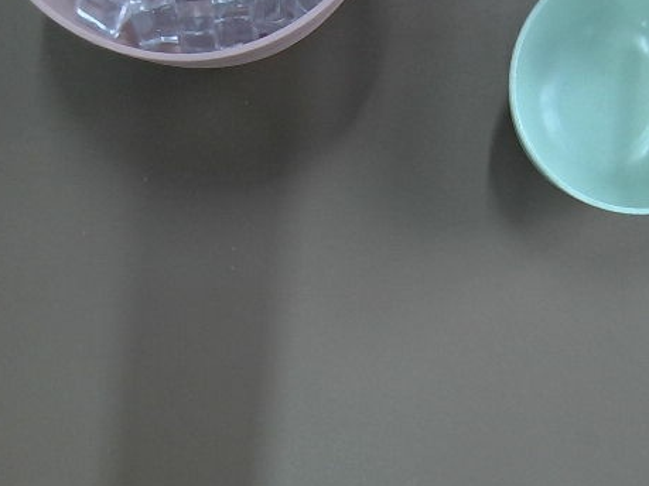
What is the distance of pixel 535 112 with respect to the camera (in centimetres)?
37.2

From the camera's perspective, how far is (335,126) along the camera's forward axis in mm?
398

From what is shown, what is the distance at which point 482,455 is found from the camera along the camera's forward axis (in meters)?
0.388

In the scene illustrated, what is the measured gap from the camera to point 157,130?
1.326ft

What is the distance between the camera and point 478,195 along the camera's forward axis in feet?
1.285

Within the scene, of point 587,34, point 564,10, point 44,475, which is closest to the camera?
point 564,10

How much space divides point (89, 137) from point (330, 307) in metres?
0.177

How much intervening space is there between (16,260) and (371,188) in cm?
21.8

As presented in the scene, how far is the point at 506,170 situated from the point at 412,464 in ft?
0.615

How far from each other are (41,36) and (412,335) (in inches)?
11.31

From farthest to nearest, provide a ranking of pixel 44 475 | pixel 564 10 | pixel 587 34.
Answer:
pixel 44 475, pixel 587 34, pixel 564 10

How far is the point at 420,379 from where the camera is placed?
0.391m

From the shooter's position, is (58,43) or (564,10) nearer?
(564,10)

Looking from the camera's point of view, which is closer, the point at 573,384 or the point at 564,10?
the point at 564,10

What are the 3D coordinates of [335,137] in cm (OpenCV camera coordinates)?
(0.7, -6.4, 39.8)

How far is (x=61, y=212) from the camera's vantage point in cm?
40.6

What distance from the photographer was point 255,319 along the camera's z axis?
39.8 cm

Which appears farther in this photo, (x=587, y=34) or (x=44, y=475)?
(x=44, y=475)

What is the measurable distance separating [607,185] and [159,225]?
26.5 centimetres

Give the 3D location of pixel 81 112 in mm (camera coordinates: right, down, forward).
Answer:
(-146, -78, 407)

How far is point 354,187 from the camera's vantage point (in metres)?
0.396

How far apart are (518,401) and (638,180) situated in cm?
14.9

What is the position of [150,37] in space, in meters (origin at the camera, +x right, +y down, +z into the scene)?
(-0.090, -0.107, 0.353)
